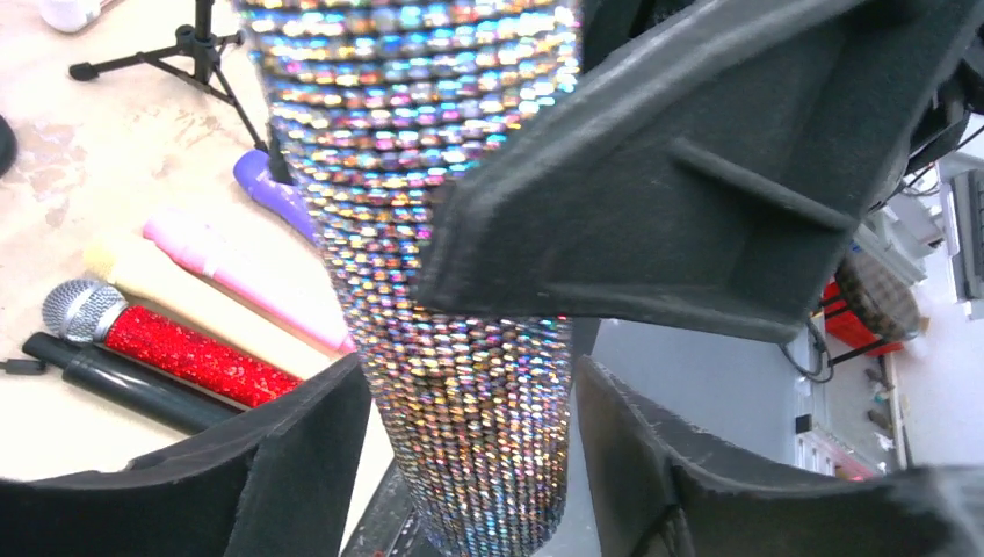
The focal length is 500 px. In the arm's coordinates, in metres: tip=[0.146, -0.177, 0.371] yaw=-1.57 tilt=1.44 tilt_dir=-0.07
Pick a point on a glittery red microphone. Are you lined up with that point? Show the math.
Glittery red microphone: at (91, 316)
Where the gripper would land if lowered vertically: (473, 363)
Offset right in the picture: about -0.180 m
Offset up in the picture: about 0.123 m
Picture right, in the arm's axes = (cos(yaw), sin(yaw)) = (cos(-1.57), sin(-1.57)) = (0.001, -1.000)
Picture up, in the arm's axes = (-sin(yaw), cos(yaw)) = (1.000, 0.001)
Move = offset right * picture right + offset up * picture up = -0.180 * (0.001, -1.000) + 0.123 * (1.000, 0.001) = (0.123, 0.180) m
Target = tip + move = (0.146, -0.177) + (0.123, 0.180) = (0.269, 0.003) m
Length of the move = sqrt(0.123^2 + 0.180^2) = 0.218 m
Lined up (within 0.02 m)? 0.218 >= 0.02, so no
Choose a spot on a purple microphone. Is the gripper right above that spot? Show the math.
Purple microphone: at (261, 190)
Where the gripper would land if lowered vertically: (473, 363)
Offset right in the picture: about -0.099 m
Offset up in the picture: about 0.294 m
Picture right, in the arm's axes = (cos(yaw), sin(yaw)) = (cos(-1.57), sin(-1.57)) = (0.001, -1.000)
Picture up, in the arm's axes = (-sin(yaw), cos(yaw)) = (1.000, 0.001)
Move = offset right * picture right + offset up * picture up = -0.099 * (0.001, -1.000) + 0.294 * (1.000, 0.001) = (0.294, 0.099) m
Target = tip + move = (0.146, -0.177) + (0.294, 0.099) = (0.440, -0.078) m
Length of the move = sqrt(0.294^2 + 0.099^2) = 0.310 m
Lined up (within 0.02 m)? 0.310 >= 0.02, so no
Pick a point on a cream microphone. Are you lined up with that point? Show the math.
Cream microphone: at (124, 258)
Where the gripper would land if lowered vertically: (473, 363)
Offset right in the picture: about -0.177 m
Offset up in the picture: about 0.177 m
Picture right, in the arm's axes = (cos(yaw), sin(yaw)) = (cos(-1.57), sin(-1.57)) = (0.001, -1.000)
Picture up, in the arm's axes = (-sin(yaw), cos(yaw)) = (1.000, 0.001)
Move = offset right * picture right + offset up * picture up = -0.177 * (0.001, -1.000) + 0.177 * (1.000, 0.001) = (0.177, 0.177) m
Target = tip + move = (0.146, -0.177) + (0.177, 0.177) = (0.323, 0.000) m
Length of the move = sqrt(0.177^2 + 0.177^2) = 0.250 m
Lined up (within 0.02 m)? 0.250 >= 0.02, so no
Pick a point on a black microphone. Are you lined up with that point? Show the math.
Black microphone: at (110, 376)
Where the gripper would land if lowered vertically: (473, 363)
Offset right in the picture: about -0.155 m
Offset up in the picture: about 0.085 m (as if seen from straight overhead; perspective puts the point's pixel below the landing spot)
Picture right, in the arm's axes = (cos(yaw), sin(yaw)) = (cos(-1.57), sin(-1.57)) = (0.001, -1.000)
Picture up, in the arm's axes = (-sin(yaw), cos(yaw)) = (1.000, 0.001)
Move = offset right * picture right + offset up * picture up = -0.155 * (0.001, -1.000) + 0.085 * (1.000, 0.001) = (0.085, 0.155) m
Target = tip + move = (0.146, -0.177) + (0.085, 0.155) = (0.231, -0.022) m
Length of the move = sqrt(0.085^2 + 0.155^2) = 0.177 m
Lined up (within 0.02 m)? 0.177 >= 0.02, so no
